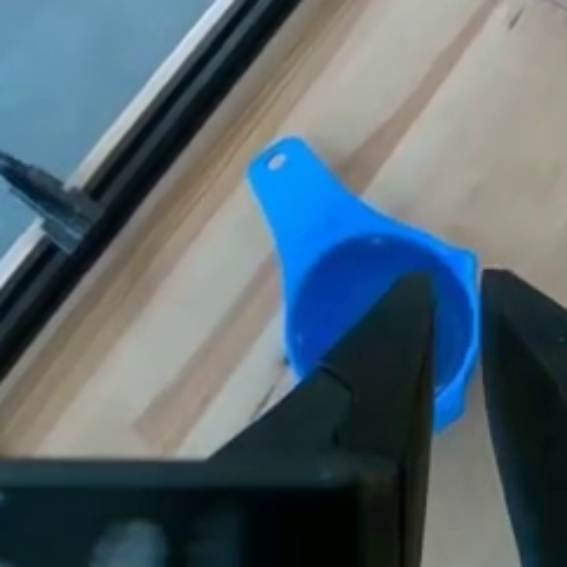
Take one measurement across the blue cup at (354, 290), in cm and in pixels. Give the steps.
True size ≈ 7.0 cm
Edge pixels: (298, 376), (399, 223)
Size in the image = √((399 - 298)² + (376 - 223)²) = 183 px
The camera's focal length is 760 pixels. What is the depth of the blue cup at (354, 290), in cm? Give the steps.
Depth = focal length × true size / size in the image = 760 × 7.0 / 183 = 29.1 cm
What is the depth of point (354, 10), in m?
0.40
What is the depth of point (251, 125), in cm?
38.8
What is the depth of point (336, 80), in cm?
38.9
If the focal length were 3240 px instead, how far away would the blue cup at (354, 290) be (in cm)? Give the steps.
Depth = focal length × true size / size in the image = 3240 × 7.0 / 183 = 123.9 cm
